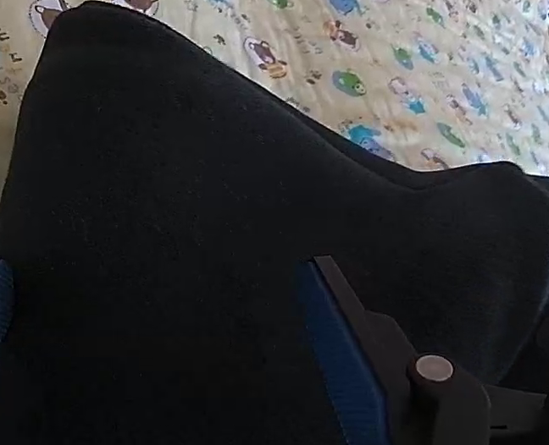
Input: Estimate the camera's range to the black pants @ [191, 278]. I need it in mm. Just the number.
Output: 144
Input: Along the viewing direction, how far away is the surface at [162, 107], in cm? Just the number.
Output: 15.2
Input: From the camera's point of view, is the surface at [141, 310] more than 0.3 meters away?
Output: no
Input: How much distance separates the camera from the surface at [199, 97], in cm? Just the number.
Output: 16.0
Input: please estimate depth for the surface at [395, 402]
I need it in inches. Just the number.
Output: 3.1
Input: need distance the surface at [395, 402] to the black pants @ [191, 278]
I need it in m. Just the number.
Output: 0.079
